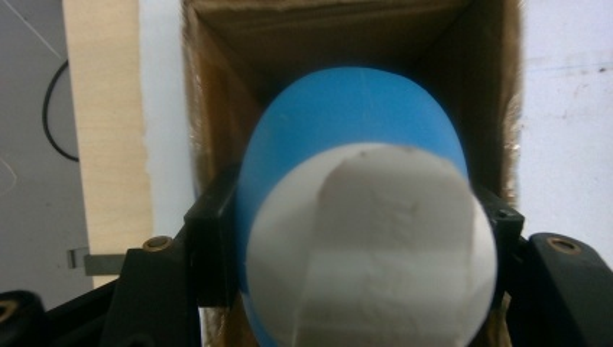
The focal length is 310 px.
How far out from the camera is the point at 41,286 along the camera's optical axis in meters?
1.08

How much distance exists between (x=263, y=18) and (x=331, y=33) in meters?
0.03

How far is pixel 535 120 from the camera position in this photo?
0.24 meters

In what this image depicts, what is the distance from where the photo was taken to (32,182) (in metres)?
1.05

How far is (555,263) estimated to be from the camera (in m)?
0.07

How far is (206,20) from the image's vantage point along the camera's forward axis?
3.98 inches

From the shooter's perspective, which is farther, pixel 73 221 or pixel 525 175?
pixel 73 221

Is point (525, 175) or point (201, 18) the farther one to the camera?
point (525, 175)

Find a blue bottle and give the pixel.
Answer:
(354, 114)

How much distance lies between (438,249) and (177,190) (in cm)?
26.4

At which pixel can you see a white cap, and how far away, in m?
[372,245], 0.059 m

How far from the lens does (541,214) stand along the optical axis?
0.25m

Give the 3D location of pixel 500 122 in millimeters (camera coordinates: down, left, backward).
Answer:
(-16, -58, -94)

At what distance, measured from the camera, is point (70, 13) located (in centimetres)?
29.8

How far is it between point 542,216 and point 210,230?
272 mm

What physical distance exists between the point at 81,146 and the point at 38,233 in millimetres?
1057

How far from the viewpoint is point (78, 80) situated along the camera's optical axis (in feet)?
0.99

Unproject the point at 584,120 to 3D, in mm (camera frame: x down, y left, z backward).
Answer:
(-41, -213, -239)

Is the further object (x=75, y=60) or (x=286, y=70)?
(x=75, y=60)
